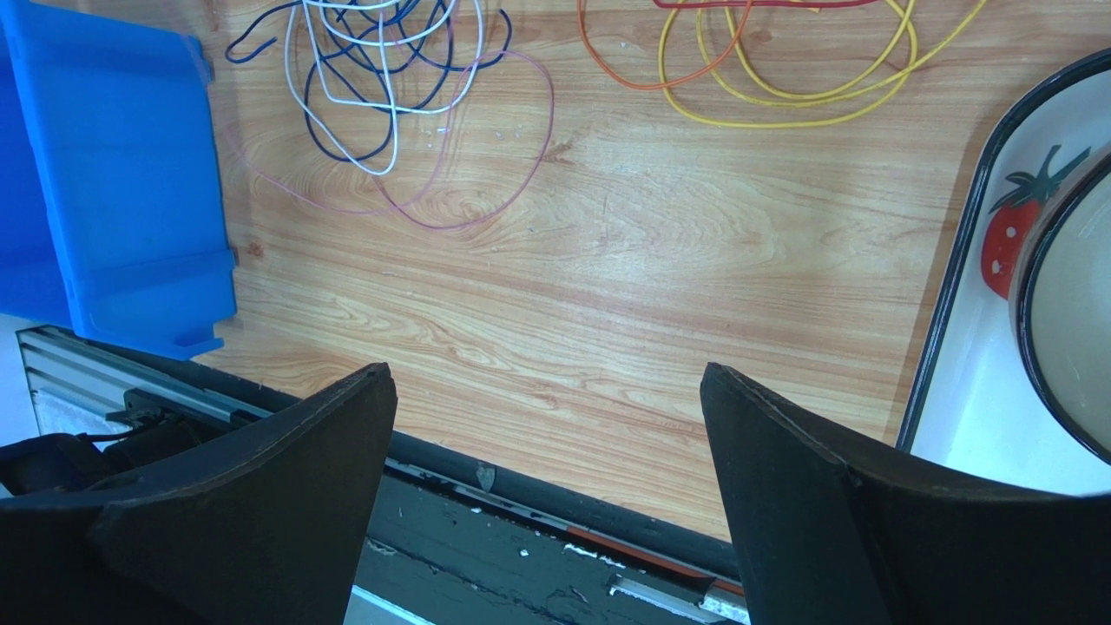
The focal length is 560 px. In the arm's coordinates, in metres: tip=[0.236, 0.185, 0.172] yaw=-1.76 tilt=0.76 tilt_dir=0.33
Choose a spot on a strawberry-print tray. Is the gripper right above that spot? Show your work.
Strawberry-print tray: at (982, 428)
Spot straight below the gripper: (681, 277)
Error right in the picture ≈ 0.135 m
Error up in the picture ≈ -0.057 m
Picture right, in the arm's axes = (cos(yaw), sin(yaw)) = (cos(-1.76), sin(-1.76)) = (-0.188, -0.982)
Picture up, in the arm's axes = (-sin(yaw), cos(yaw)) = (0.982, -0.188)
Move = error right × picture right + error up × picture up = 0.135 × (-0.188, -0.982) + (-0.057) × (0.982, -0.188) = (-0.081, -0.122) m
Target = tip + move = (0.236, 0.185) + (-0.081, -0.122) = (0.155, 0.063) m
Length of the move = √((-0.081)² + (-0.122)²) = 0.146 m
Lined up (within 0.02 m)? 0.146 ≥ 0.02, so no
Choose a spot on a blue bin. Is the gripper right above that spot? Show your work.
Blue bin: at (117, 261)
Spot straight below the gripper: (681, 277)
Error right in the picture ≈ -0.346 m
Error up in the picture ≈ 0.001 m
Picture right, in the arm's axes = (cos(yaw), sin(yaw)) = (cos(-1.76), sin(-1.76)) = (-0.188, -0.982)
Picture up, in the arm's axes = (-sin(yaw), cos(yaw)) = (0.982, -0.188)
Move = error right × picture right + error up × picture up = -0.346 × (-0.188, -0.982) + 0.001 × (0.982, -0.188) = (0.066, 0.340) m
Target = tip + move = (0.236, 0.185) + (0.066, 0.340) = (0.302, 0.525) m
Length of the move = √(0.066² + 0.340²) = 0.346 m
Lined up (within 0.02 m)? 0.346 ≥ 0.02, so no
